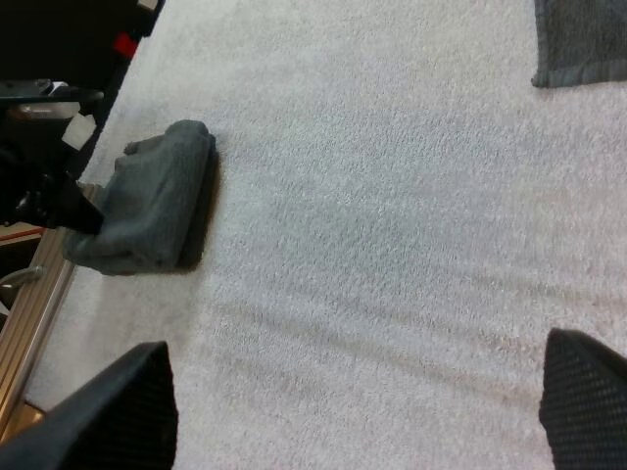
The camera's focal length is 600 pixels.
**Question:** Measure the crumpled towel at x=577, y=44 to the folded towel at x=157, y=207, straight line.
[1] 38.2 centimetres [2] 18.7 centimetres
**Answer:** 1

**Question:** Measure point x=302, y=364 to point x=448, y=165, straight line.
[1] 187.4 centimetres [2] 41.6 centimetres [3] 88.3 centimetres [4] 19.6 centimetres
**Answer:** 4

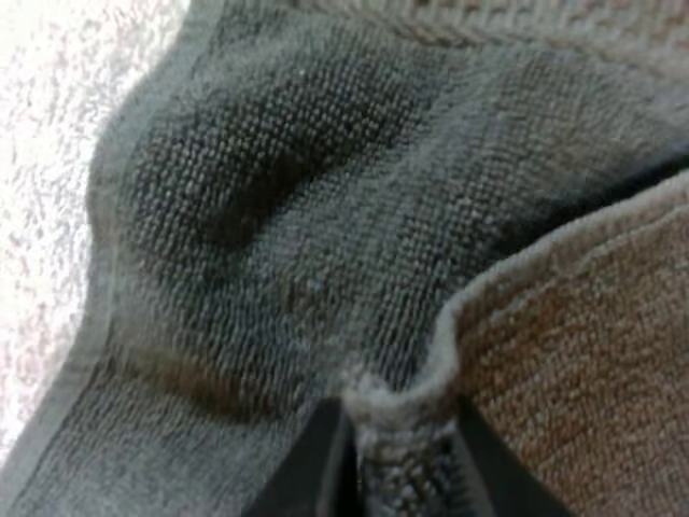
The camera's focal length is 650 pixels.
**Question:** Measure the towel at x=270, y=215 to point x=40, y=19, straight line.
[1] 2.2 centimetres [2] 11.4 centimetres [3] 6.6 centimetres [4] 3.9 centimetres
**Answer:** 3

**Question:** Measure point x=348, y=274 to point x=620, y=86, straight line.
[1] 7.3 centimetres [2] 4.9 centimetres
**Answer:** 1

